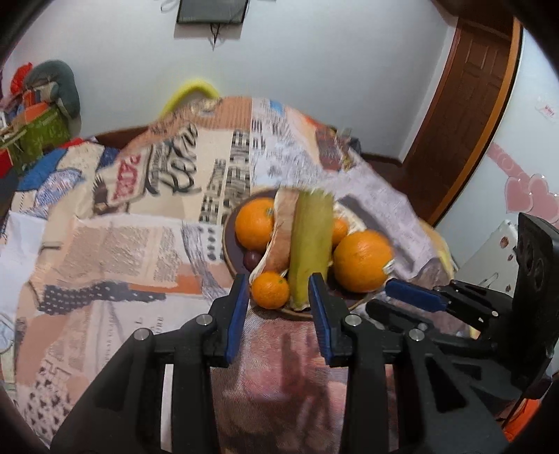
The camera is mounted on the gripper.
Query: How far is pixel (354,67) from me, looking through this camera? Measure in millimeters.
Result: Around 1251 millimeters.
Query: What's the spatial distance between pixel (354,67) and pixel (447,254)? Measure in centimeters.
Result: Around 156.8 centimeters.
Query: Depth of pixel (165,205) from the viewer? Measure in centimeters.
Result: Around 25.8 centimeters.
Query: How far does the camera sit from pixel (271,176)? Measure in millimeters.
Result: Around 389 millimeters.
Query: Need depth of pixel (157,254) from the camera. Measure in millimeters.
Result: Around 206 millimeters.
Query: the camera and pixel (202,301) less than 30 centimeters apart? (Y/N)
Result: Y.
